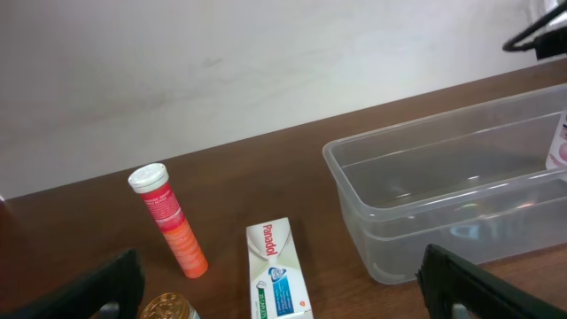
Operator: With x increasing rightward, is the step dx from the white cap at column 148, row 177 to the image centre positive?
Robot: yes
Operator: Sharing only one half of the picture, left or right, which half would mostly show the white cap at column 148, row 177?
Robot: left
